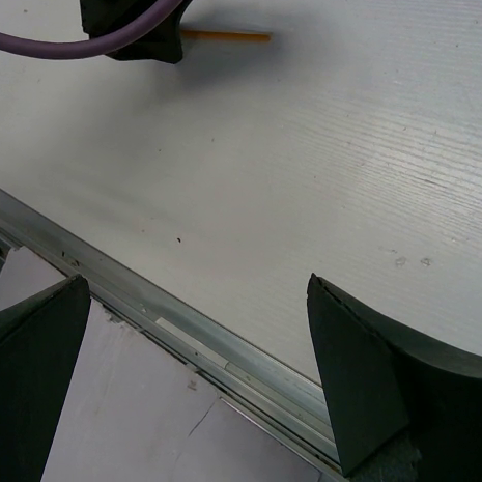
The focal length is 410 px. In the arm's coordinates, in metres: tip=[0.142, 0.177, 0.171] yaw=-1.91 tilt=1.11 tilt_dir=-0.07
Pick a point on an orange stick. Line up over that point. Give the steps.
Orange stick: pixel (188, 33)
Where the gripper would land: (312, 294)
Error right in the picture ~ -0.106 m
Error up in the picture ~ 0.237 m
Picture right, in the arm's axes = (cos(yaw), sin(yaw)) = (cos(-1.91), sin(-1.91)) = (-0.333, -0.943)
Picture up, in the arm's axes = (-sin(yaw), cos(yaw)) = (0.943, -0.333)
Move = error right * picture right + error up * picture up = -0.106 * (-0.333, -0.943) + 0.237 * (0.943, -0.333) = (0.259, 0.021) m
Goal = tip + move = (0.142, 0.177) + (0.259, 0.021) = (0.401, 0.198) m
Distance to move = sqrt(0.259**2 + 0.021**2) = 0.260 m
Already lined up (within 0.02 m)? 0.260 >= 0.02, so no
